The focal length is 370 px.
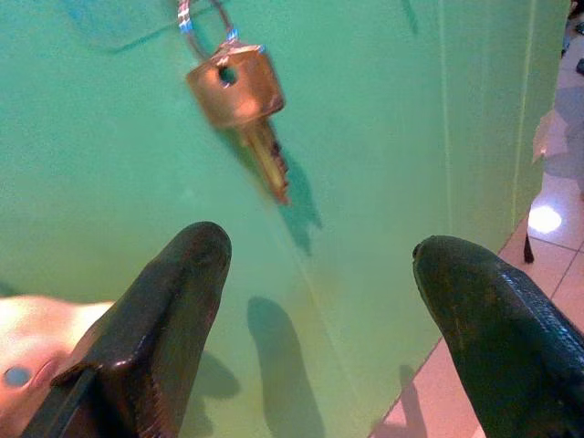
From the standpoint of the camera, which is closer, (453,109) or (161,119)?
(161,119)

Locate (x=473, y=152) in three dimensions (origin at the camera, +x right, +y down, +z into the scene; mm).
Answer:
(120, -44, 247)

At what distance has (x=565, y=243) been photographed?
107.6 centimetres

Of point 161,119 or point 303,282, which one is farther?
point 303,282

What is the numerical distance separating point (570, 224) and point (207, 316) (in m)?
1.345

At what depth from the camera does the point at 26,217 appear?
94 millimetres

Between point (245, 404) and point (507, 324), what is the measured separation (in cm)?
13.5

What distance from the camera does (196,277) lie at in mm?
79

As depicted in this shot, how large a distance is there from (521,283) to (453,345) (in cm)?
2.1

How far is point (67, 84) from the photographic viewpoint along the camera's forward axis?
93mm

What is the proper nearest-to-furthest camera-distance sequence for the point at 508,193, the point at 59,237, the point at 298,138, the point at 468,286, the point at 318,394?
the point at 468,286, the point at 59,237, the point at 298,138, the point at 318,394, the point at 508,193

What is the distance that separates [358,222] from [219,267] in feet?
0.345

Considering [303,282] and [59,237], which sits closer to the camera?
[59,237]

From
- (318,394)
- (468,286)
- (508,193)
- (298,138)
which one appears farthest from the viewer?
(508,193)

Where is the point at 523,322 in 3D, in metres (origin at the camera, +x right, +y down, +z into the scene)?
(0.040, 0.018, 0.064)

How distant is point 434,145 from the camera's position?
0.695 ft

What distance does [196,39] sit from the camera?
0.360 feet

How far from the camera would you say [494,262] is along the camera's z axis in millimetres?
78

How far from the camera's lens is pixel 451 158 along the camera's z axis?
0.229 meters

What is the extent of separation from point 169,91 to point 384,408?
0.268 meters

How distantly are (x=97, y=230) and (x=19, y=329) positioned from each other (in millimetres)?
30

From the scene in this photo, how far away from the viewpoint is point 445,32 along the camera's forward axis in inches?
7.36

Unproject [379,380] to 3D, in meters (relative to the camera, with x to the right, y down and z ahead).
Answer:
(0.058, 0.110, 0.253)
